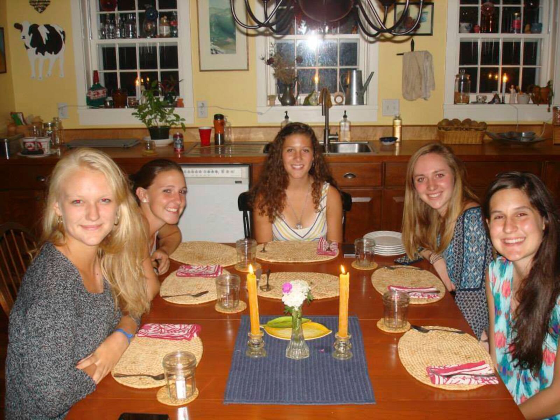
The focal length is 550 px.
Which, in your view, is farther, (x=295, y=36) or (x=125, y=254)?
(x=295, y=36)

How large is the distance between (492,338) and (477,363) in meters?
0.46

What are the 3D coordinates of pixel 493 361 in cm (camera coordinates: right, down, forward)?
(70, 50, 181)

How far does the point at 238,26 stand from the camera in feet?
13.8

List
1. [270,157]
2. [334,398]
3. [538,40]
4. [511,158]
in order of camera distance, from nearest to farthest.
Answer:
1. [334,398]
2. [270,157]
3. [511,158]
4. [538,40]

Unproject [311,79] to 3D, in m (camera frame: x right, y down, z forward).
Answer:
(0.26, -1.07, 4.55)

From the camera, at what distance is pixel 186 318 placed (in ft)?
5.76

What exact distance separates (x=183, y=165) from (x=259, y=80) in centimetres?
102

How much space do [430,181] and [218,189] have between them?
191 cm

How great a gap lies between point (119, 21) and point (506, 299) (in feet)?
12.5

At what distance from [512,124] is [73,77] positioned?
3538 mm

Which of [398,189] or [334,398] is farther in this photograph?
[398,189]

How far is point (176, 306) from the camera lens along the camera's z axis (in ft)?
6.07

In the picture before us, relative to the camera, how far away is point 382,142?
424cm

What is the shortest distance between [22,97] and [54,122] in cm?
35

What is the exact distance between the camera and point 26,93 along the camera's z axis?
4.47 metres

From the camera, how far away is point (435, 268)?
221cm

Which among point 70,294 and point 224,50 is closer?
point 70,294

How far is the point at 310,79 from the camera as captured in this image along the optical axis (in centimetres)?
455

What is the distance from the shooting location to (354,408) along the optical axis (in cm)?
127

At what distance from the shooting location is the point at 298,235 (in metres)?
2.78

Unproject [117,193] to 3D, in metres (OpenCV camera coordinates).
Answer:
(-0.49, -0.05, 1.67)

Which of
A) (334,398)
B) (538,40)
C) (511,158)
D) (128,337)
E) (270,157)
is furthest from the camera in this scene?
(538,40)
